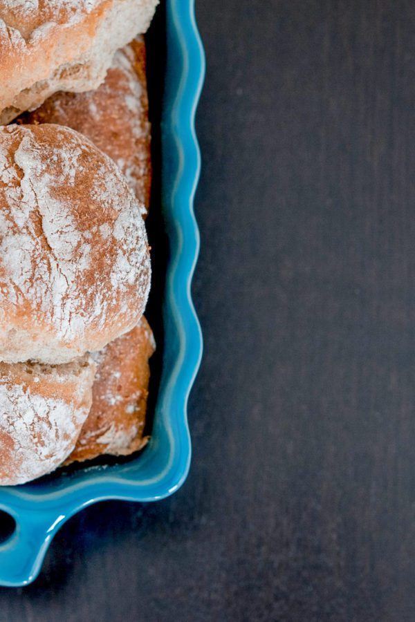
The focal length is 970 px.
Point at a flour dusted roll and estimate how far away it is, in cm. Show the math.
Pixel: (111, 115)
Edges: (100, 86), (147, 206)
Span in pixels = √((147 − 100)² + (206 − 86)²) = 129 px
Real span ≈ 5.2 cm
Depth = focal length × real span / span in pixels = 970 × 5.2 / 129 = 39.1 cm
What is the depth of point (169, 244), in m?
0.400
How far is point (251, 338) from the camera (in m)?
0.434
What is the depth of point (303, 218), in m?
0.439
